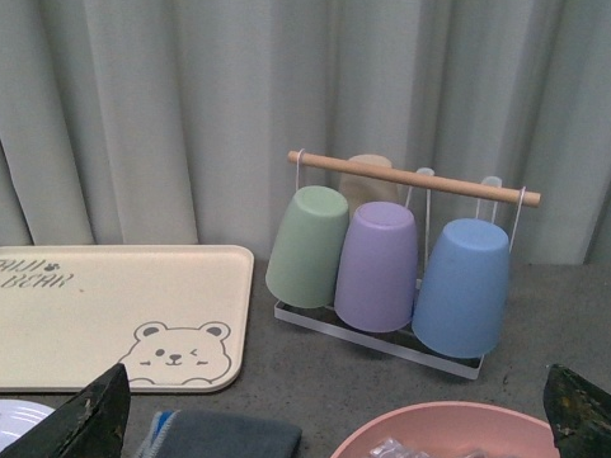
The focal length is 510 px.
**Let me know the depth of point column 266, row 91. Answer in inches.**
Looks like 23.0 inches.

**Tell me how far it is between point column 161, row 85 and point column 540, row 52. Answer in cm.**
Estimated: 43.6 centimetres.

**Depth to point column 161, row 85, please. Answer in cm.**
Around 58.1 centimetres.

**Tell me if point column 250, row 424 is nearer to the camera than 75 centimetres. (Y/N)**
Y

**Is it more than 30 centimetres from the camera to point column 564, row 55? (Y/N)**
Y

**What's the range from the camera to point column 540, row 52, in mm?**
Close to 603 millimetres.

